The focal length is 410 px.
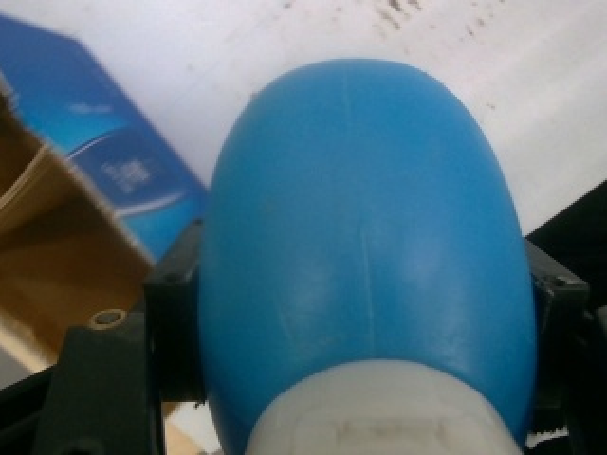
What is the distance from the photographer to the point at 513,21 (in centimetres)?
33.4

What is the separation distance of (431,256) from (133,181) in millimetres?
229

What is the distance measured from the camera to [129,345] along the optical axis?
6.5 centimetres

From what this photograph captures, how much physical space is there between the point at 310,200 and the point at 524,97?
1.163ft

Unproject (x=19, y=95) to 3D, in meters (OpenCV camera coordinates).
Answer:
(-0.143, -0.066, 0.206)

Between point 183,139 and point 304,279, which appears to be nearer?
point 304,279

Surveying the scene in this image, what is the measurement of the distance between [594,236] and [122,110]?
51.3cm

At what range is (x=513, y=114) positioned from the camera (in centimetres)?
35.5

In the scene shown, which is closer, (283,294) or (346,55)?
(283,294)

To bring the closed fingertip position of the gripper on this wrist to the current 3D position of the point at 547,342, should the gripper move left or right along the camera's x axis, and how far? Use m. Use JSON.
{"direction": "right", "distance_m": 0.037}

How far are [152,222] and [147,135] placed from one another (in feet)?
0.373

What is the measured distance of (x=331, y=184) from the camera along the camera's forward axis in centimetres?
7.1

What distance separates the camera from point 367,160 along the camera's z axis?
73 millimetres

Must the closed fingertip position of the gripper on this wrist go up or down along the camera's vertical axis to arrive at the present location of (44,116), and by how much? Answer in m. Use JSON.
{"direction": "up", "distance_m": 0.065}

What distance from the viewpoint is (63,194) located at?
1.007ft

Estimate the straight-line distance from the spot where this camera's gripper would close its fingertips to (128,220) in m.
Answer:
0.148

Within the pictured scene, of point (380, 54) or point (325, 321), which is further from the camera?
point (380, 54)

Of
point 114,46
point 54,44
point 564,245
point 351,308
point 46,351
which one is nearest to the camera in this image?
point 351,308

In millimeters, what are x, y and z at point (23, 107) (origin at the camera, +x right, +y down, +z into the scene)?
(-139, -60, 203)

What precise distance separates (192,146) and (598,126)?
357mm

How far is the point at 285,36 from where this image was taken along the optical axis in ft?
1.104

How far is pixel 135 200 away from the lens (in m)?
0.243

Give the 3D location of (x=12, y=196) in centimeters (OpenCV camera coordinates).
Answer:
(-15.2, -1.6, 21.3)

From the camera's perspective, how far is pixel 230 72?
1.129 feet

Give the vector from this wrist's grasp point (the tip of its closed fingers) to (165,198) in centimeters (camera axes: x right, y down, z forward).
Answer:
(-10.3, -2.8, 16.8)

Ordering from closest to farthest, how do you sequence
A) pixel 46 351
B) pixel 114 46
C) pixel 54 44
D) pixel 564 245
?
pixel 46 351 < pixel 54 44 < pixel 114 46 < pixel 564 245

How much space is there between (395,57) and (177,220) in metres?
0.221
